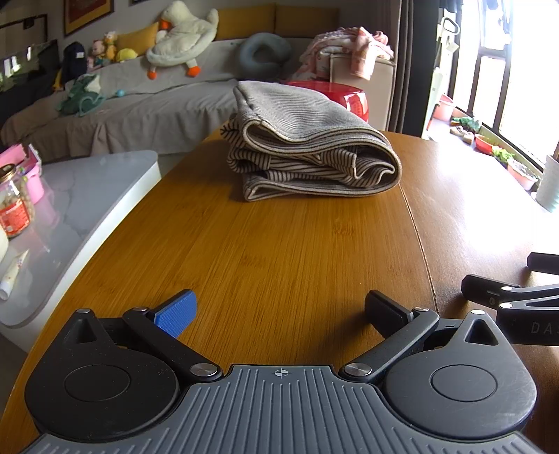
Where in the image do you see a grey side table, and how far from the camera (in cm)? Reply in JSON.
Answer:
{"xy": [80, 217], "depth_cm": 42.0}

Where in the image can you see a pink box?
(27,167)

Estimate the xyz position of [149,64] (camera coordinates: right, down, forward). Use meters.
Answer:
(-0.860, -1.095, 1.303)

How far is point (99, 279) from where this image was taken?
0.162m

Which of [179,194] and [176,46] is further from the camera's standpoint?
[176,46]

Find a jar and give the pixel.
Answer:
[14, 206]

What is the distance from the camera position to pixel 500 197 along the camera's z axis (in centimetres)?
26.2

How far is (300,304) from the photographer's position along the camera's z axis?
0.506 feet

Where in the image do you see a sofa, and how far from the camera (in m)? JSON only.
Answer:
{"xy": [140, 105], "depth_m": 1.018}

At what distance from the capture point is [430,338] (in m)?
0.081

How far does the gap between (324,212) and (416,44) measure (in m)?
1.341

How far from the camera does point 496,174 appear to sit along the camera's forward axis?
319 mm

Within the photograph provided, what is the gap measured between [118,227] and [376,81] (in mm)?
899

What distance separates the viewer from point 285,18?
3.967 feet

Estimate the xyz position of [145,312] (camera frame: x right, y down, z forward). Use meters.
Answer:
(-0.056, 0.034, 0.095)

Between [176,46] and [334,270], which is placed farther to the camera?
[176,46]

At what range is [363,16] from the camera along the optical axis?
1060 mm

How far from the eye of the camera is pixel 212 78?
132.3cm

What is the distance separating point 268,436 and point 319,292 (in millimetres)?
124

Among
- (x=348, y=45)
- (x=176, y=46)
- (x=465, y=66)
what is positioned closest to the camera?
(x=348, y=45)

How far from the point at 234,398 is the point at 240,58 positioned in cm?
151.1

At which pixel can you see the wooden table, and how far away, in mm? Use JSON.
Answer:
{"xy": [280, 251], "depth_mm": 189}
